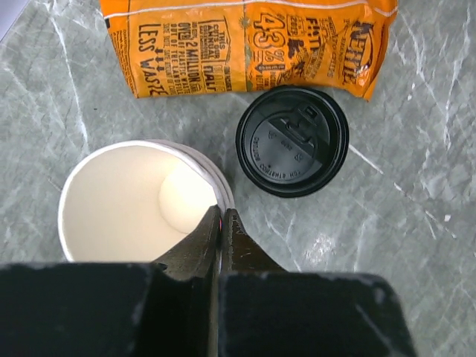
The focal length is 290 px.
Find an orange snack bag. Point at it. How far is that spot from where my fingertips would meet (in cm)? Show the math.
Where the fingertips would meet: at (225, 215), depth ≈ 14.9 cm
Orange snack bag: at (177, 47), depth ≈ 24.0 cm
Ahead = object depth - fingertip depth = 24.0 - 14.9 = 9.1 cm
Right of the fingertips ≈ -4.4 cm
Down from the fingertips ≈ -12.7 cm
Total distance = √(ahead² + right² + down²) = √(9.1² + (-4.4)² + (-12.7)²) = 16.2 cm
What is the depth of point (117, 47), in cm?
25.2
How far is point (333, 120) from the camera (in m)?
0.24
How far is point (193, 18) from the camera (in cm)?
23.6
